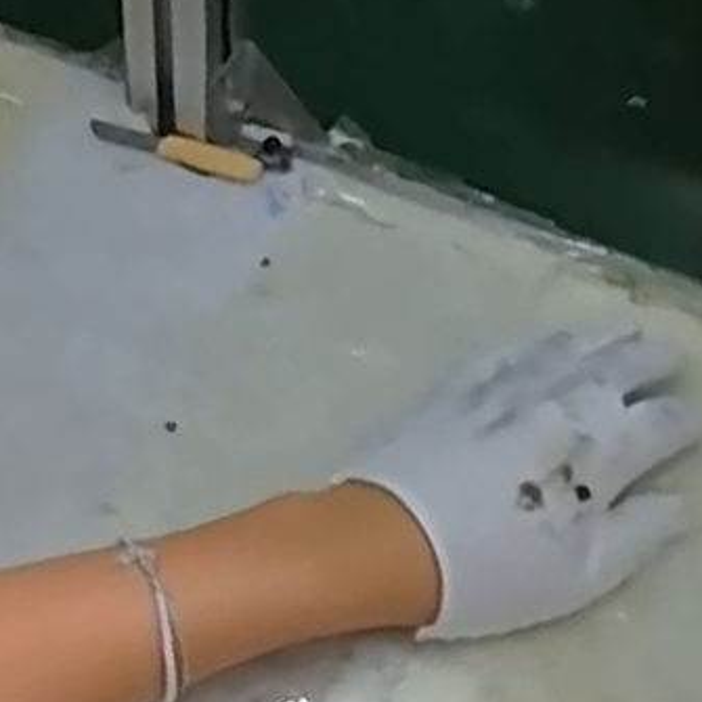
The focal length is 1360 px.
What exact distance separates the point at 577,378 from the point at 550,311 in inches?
2.42

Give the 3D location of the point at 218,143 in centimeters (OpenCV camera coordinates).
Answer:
(-6.0, -9.4, 61.4)

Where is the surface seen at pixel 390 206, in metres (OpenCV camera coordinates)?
(0.017, -0.063, 0.598)

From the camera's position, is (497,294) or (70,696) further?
(497,294)

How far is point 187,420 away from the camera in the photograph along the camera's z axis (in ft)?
1.735

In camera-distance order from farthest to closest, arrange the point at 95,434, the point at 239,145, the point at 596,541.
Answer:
the point at 239,145 → the point at 95,434 → the point at 596,541

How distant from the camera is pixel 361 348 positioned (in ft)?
1.790

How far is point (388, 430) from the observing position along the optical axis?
0.498 meters

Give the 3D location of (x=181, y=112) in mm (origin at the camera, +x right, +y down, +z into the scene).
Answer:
(-76, -107, 605)

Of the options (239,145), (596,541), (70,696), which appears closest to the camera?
(70,696)

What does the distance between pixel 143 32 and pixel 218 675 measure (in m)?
0.289

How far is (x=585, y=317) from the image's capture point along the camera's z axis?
0.552m

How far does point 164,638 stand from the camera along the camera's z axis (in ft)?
1.395

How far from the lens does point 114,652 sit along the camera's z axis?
42.2cm

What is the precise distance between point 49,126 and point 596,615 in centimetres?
32.5

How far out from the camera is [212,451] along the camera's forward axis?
52.2cm

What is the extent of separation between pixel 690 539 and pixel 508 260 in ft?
0.472

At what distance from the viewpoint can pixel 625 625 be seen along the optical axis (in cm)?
48.3

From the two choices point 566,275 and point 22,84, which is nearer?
point 566,275

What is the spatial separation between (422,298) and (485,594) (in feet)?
0.471

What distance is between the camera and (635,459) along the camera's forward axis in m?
0.487

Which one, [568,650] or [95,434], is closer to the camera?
[568,650]
